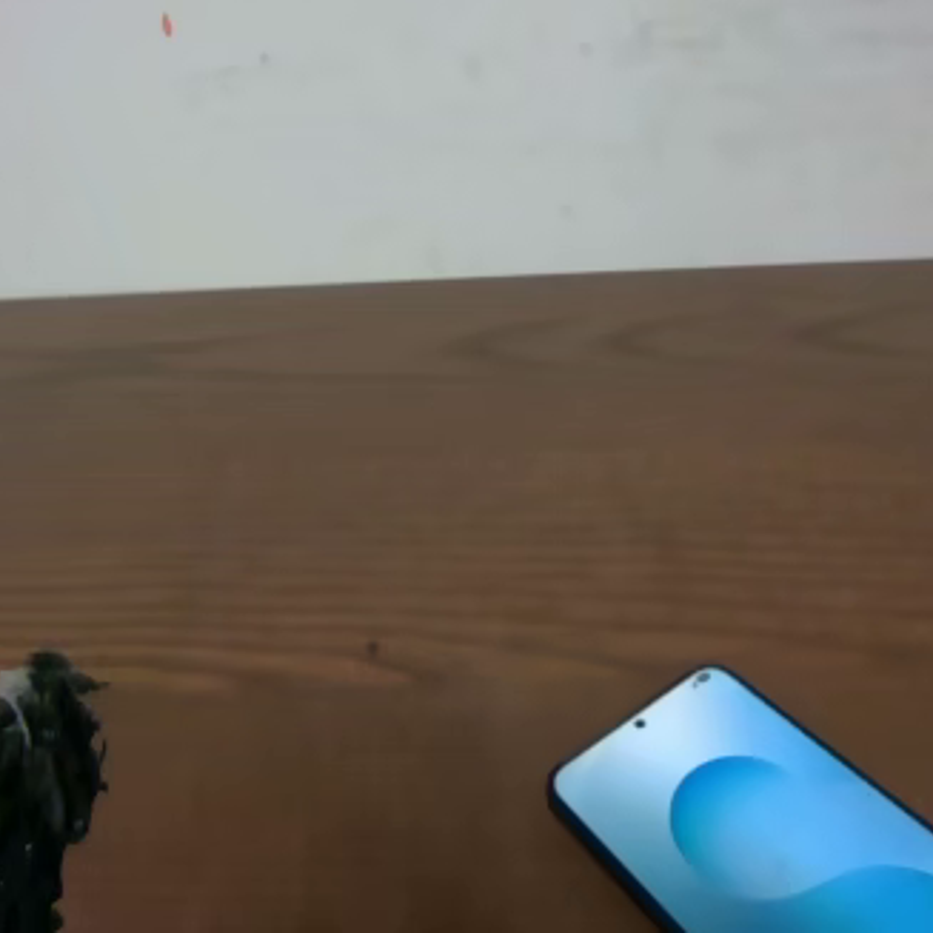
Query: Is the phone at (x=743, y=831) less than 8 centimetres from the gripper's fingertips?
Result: Nope.
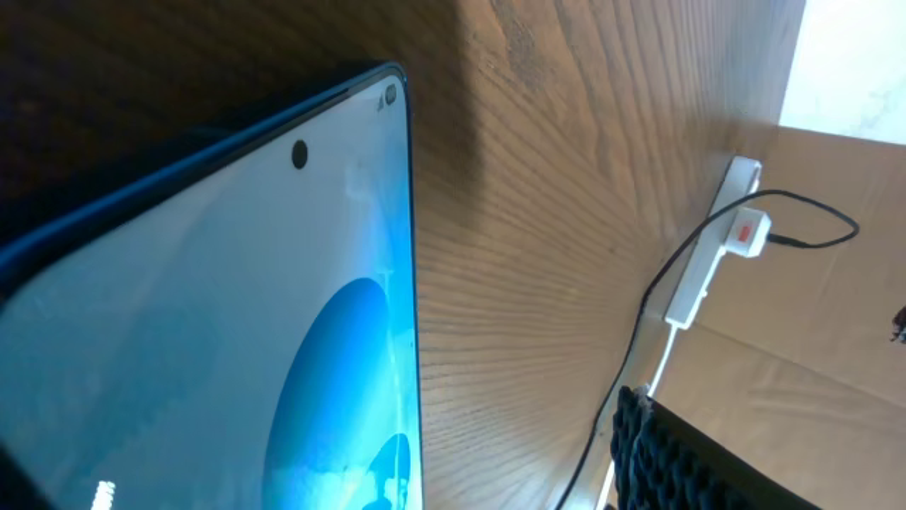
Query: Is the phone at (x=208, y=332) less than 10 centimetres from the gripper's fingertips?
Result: Yep.
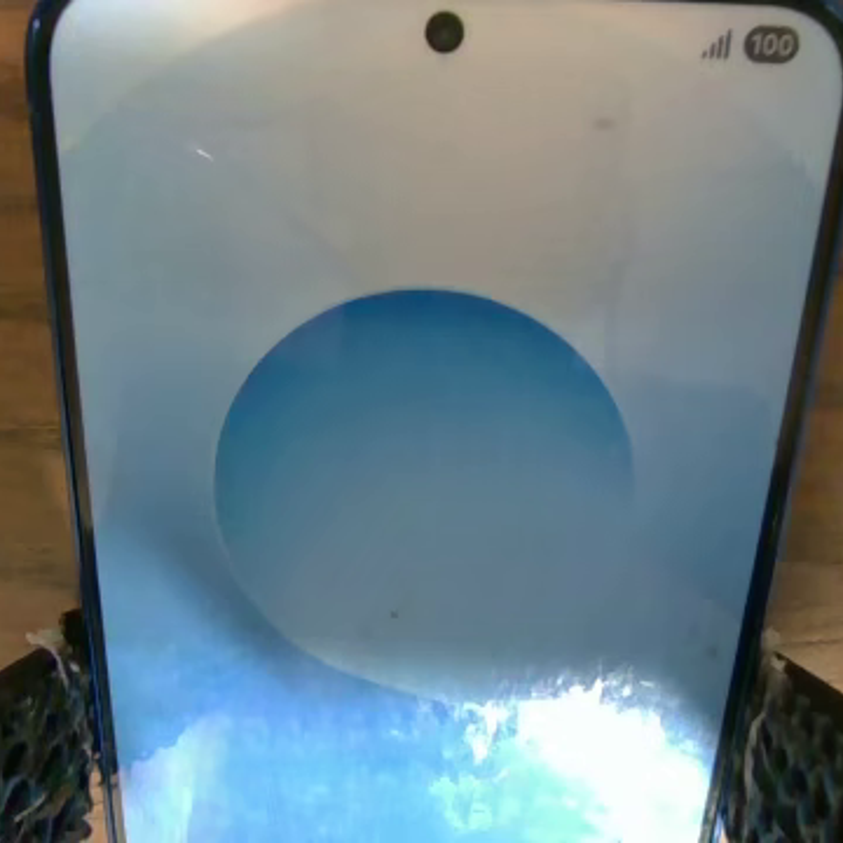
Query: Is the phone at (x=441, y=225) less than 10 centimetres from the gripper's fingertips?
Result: Yep.
